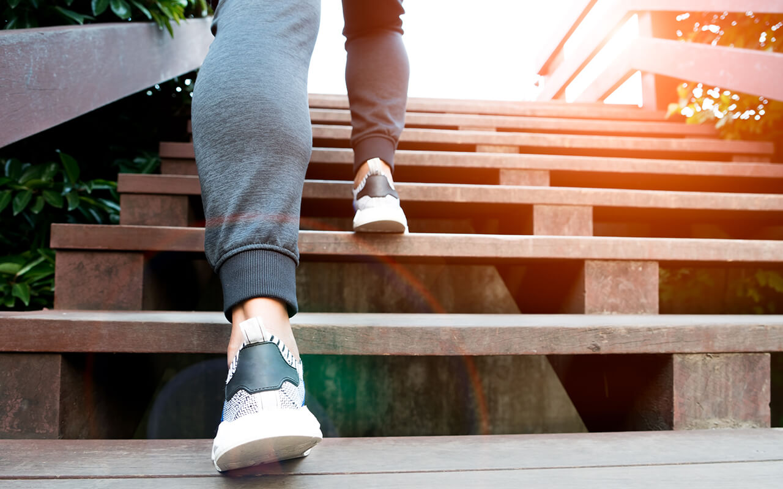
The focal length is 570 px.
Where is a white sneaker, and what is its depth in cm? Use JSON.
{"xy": [264, 405], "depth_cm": 54.3}
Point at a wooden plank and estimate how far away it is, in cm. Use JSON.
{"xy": [533, 125], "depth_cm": 172.2}
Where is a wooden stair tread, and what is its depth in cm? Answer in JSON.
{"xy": [561, 143], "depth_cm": 151.8}
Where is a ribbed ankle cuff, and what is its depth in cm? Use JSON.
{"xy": [259, 279], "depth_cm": 56.6}
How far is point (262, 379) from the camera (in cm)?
55.4
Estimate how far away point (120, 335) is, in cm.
69.4
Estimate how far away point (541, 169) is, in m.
1.297
